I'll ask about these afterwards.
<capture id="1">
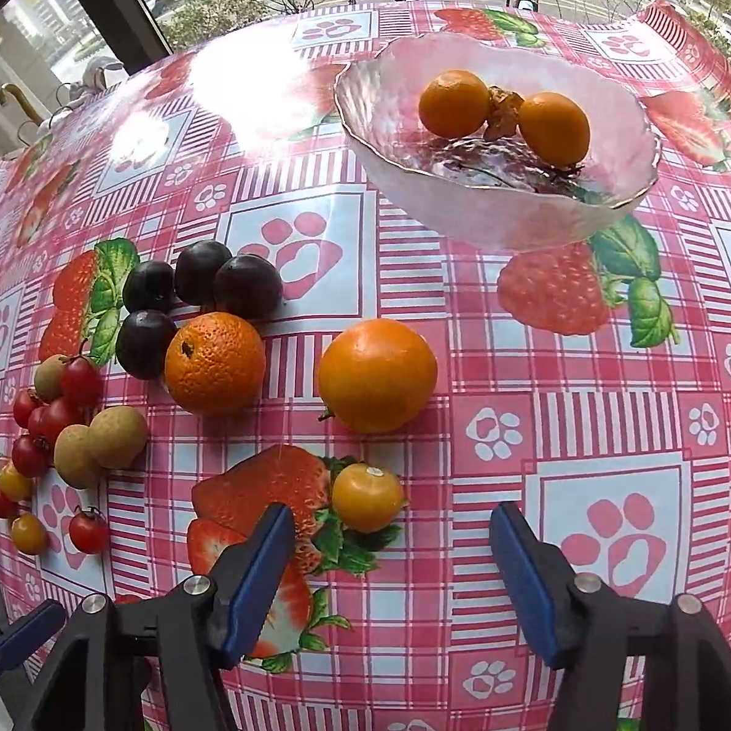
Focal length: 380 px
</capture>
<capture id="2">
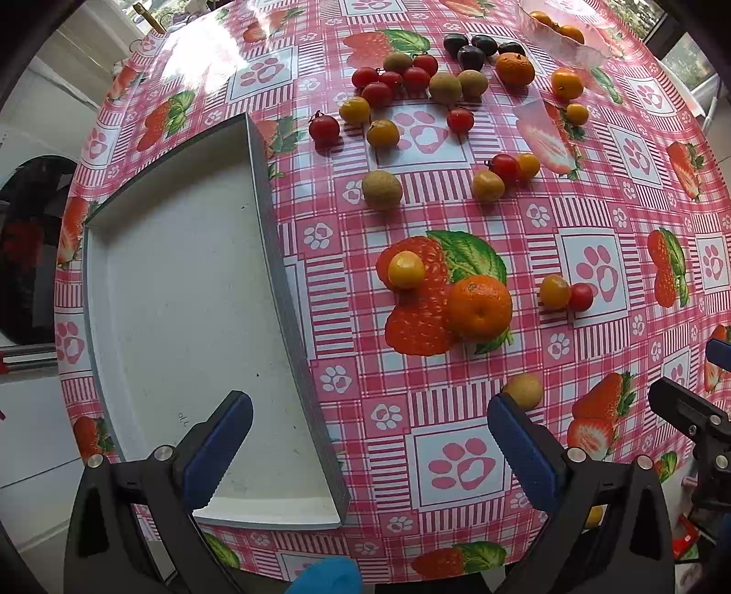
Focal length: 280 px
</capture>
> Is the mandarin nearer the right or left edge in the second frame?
right
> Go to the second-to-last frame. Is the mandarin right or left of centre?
left
